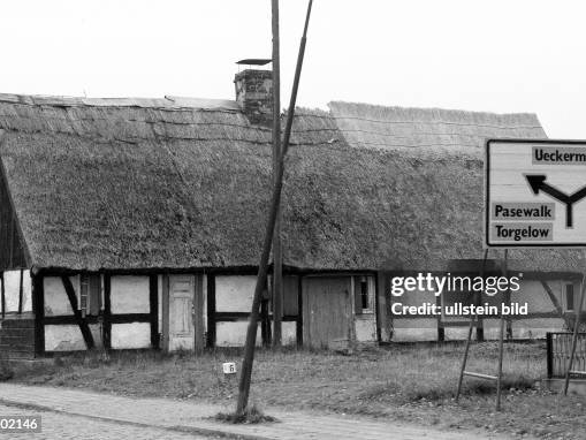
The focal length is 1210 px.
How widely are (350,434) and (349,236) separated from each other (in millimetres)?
18824

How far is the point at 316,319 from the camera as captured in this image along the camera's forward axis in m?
33.9

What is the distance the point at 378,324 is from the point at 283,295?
3.04m

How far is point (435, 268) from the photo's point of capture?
3531cm

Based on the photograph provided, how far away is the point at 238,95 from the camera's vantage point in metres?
37.5

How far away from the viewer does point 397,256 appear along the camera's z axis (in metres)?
34.7

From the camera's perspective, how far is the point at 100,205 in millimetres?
31750

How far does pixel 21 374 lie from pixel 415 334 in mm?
12148

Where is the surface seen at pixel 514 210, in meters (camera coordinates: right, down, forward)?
(3.32, -0.15, 18.04)

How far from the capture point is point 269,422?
17.4 meters

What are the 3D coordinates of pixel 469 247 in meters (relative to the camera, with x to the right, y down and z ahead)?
(5.32, 0.82, 36.35)

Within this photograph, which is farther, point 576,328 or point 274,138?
point 274,138

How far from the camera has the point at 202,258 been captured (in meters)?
31.8

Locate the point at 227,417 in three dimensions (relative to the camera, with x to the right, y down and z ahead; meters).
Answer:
(-0.96, 2.88, 17.60)

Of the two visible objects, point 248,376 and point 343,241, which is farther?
point 343,241

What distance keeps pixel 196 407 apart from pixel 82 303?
11.3 meters

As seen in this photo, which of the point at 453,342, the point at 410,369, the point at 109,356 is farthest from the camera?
the point at 453,342

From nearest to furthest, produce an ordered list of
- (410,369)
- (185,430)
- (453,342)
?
(185,430) → (410,369) → (453,342)

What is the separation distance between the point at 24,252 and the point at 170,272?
3.86 meters

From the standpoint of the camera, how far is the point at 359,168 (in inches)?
1455

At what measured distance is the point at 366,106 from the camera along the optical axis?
40.0 meters

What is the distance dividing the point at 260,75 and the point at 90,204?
8.17m
